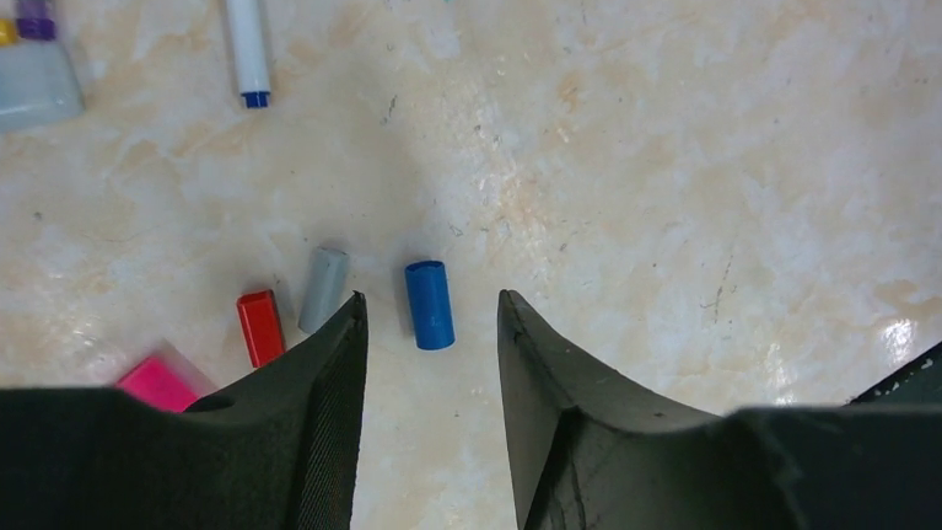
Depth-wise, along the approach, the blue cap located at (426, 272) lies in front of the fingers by 3.2 centimeters.
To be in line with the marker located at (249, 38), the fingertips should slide 6.2 centimeters left.
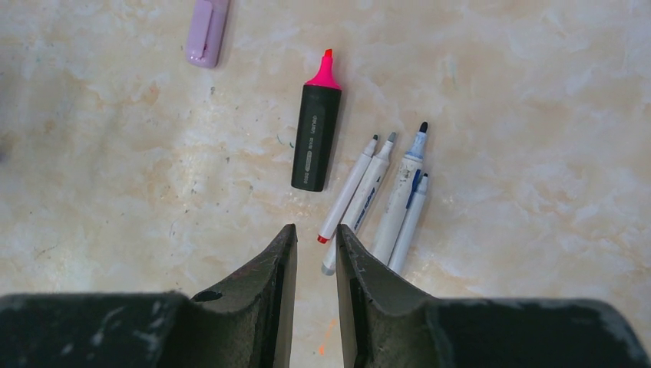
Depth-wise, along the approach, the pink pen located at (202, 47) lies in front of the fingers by 15.5 centimeters.
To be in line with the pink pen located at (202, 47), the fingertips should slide 8.7 centimeters left.
